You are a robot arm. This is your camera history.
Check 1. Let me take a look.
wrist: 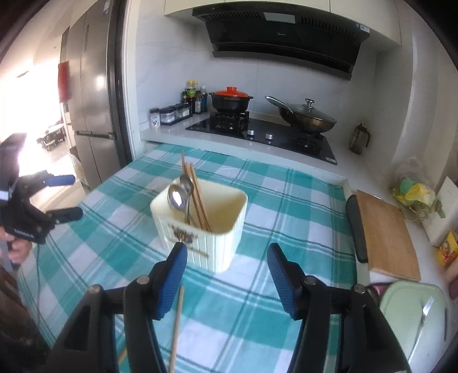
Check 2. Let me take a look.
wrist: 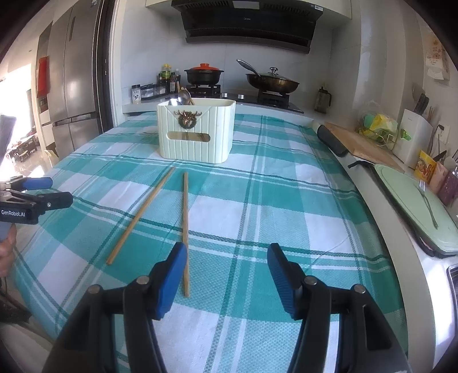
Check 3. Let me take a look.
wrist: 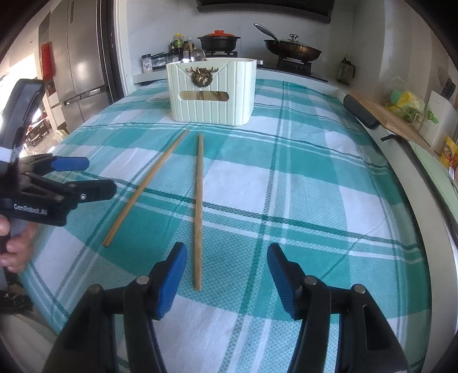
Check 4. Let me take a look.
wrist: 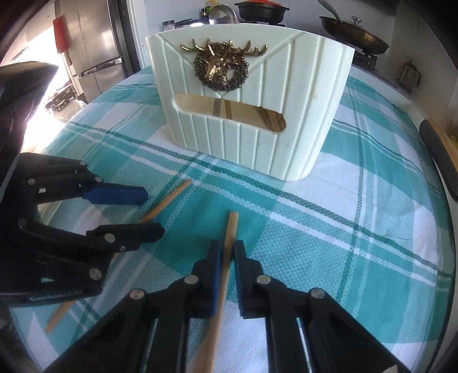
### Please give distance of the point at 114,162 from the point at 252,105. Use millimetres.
approx 171 millimetres

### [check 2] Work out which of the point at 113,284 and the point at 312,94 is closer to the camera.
The point at 113,284, I think.

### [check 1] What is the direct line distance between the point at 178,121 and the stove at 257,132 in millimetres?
approx 481 millimetres

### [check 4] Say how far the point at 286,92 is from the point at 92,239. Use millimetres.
About 146 millimetres, straight-line.

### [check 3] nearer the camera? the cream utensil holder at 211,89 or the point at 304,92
The cream utensil holder at 211,89, by the look of it.

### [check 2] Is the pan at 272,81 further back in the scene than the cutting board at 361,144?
Yep.

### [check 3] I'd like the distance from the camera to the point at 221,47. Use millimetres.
The point at 221,47 sits about 713 millimetres away.

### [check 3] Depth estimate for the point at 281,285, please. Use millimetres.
83 millimetres, roughly.

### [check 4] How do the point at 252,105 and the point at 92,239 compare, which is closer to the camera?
I'd say the point at 92,239.

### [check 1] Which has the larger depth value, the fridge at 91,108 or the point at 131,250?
The fridge at 91,108 is farther.

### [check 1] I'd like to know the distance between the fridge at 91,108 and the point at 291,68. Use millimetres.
It's about 1337 millimetres.

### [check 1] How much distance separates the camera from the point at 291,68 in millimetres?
I'd estimate 835 millimetres.

